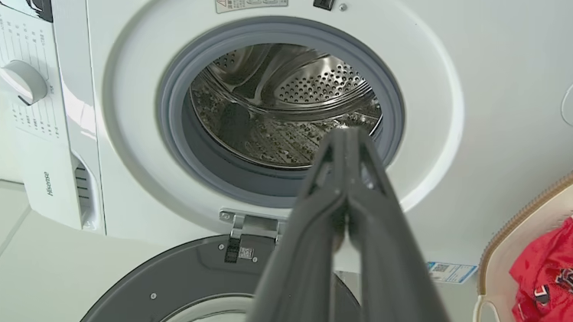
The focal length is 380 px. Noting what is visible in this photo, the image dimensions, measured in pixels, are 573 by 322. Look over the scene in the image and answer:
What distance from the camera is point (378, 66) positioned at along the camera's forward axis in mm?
453

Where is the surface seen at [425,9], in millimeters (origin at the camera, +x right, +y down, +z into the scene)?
(146, -161, 378)

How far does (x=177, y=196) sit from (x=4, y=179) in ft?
3.723

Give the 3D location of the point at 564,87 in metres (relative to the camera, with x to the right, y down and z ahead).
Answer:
(0.353, -0.091, 0.437)

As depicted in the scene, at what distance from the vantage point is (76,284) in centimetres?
130.9

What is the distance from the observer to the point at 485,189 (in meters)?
0.576

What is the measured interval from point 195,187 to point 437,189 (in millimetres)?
383

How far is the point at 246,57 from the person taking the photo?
33.93 inches

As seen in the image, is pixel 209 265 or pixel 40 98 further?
pixel 209 265

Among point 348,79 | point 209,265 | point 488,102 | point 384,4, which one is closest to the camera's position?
point 384,4

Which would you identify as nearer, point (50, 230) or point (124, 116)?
point (124, 116)

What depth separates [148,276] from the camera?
0.606 m

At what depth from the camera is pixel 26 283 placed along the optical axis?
4.211ft

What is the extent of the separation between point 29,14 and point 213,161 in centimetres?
30.0

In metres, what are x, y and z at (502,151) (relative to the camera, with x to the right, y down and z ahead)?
(0.310, -0.012, 0.518)

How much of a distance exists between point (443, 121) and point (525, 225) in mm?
185

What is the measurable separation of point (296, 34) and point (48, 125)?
0.355 meters

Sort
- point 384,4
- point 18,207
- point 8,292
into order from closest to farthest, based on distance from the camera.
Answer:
1. point 384,4
2. point 8,292
3. point 18,207

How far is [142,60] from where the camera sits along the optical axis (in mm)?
466

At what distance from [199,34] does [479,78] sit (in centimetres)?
33.8

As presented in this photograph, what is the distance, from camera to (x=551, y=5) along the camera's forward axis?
0.365 m

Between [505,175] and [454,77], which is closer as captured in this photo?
[454,77]

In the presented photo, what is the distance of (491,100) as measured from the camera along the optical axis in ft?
1.499
